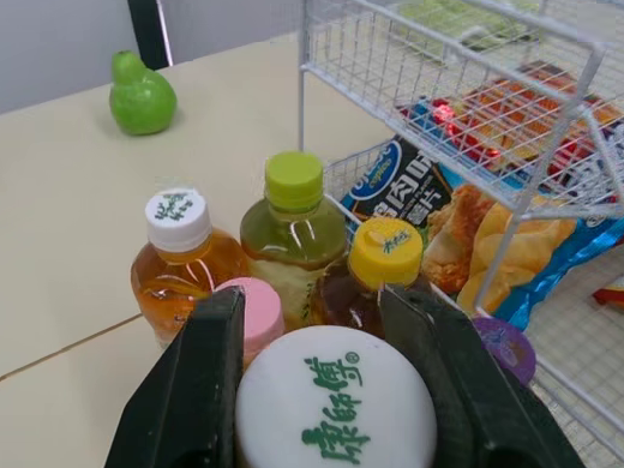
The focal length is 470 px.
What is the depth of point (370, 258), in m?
0.197
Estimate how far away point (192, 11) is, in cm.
77.6
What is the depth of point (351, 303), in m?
0.219
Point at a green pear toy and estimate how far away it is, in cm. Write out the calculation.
Location: (143, 100)
Edge pixels: (141, 135), (145, 66)
Apparent size = sqrt((145 - 141)^2 + (135 - 66)^2) = 69 px
Actual size: about 7.5 cm
Distance = focal length * actual size / apparent size = 470 * 7.5 / 69 = 51.1 cm
